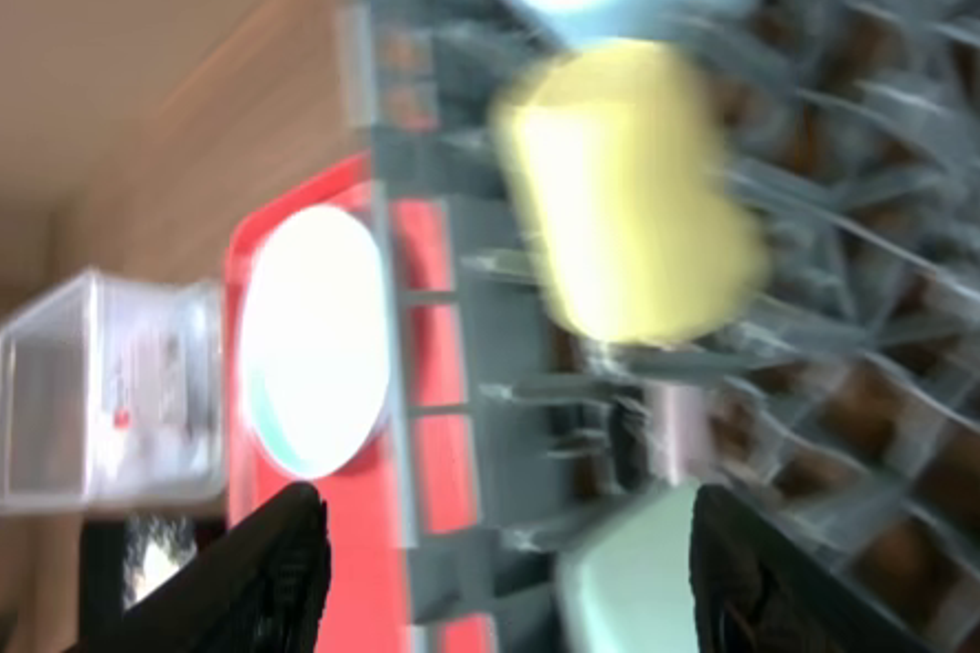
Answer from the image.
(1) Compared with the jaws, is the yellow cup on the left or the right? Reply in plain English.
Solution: Relative to the end effector, the yellow cup falls on the right.
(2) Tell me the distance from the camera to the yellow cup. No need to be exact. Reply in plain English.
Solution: The depth of the yellow cup is 225 mm.
